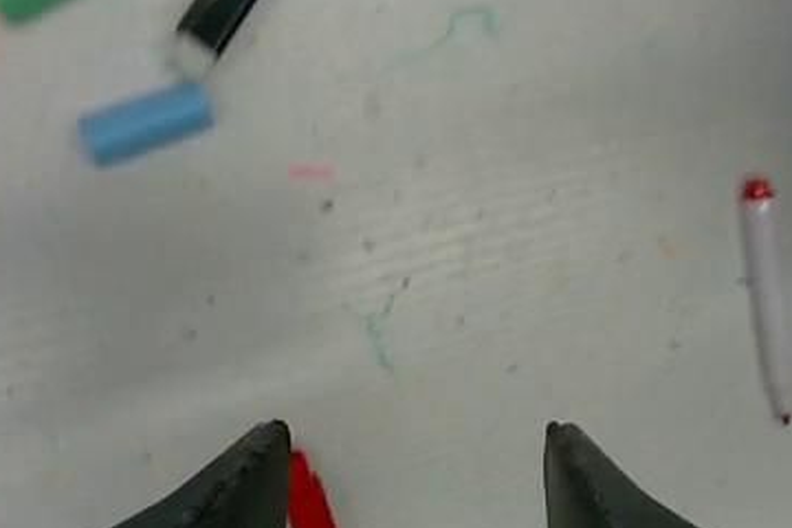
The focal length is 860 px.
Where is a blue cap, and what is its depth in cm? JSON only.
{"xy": [119, 130], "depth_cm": 20.6}
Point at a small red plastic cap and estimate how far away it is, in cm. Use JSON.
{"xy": [311, 515], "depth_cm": 24.1}
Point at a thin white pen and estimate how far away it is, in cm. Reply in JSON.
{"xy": [755, 205], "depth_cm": 28.1}
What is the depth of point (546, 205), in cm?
25.7
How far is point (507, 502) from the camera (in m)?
0.275
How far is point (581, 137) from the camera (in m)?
0.255
